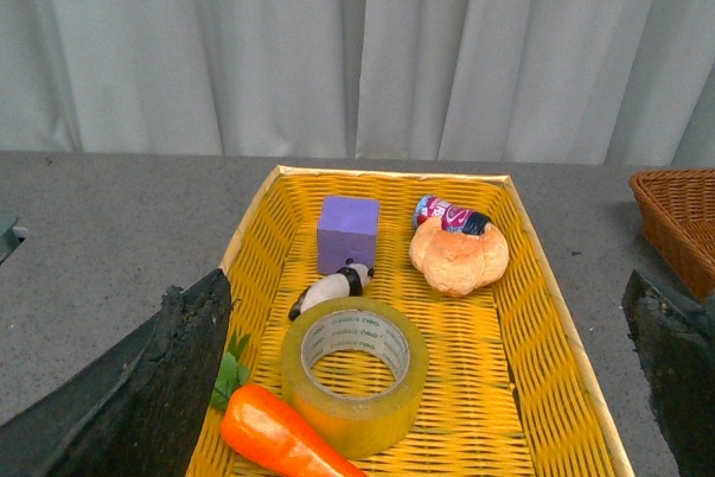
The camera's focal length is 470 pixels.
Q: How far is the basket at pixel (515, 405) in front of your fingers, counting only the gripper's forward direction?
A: about 17 centimeters
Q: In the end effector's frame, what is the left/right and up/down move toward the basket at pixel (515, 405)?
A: right by 10 centimeters / down by 27 centimeters
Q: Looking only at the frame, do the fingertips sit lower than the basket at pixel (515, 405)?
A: no
